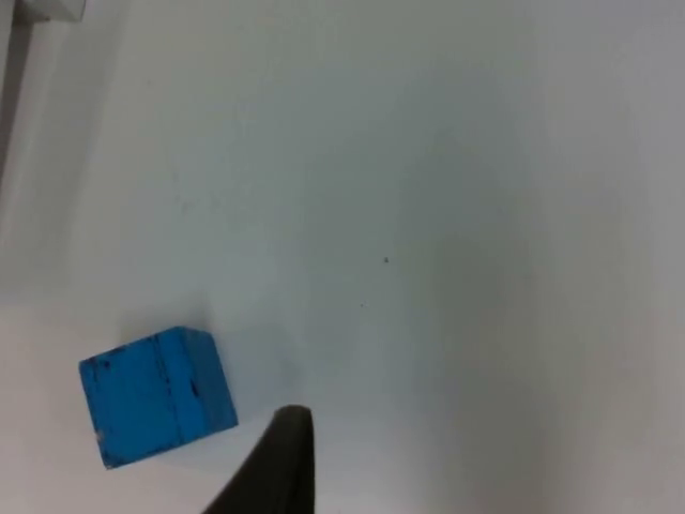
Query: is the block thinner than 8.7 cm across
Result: Yes.
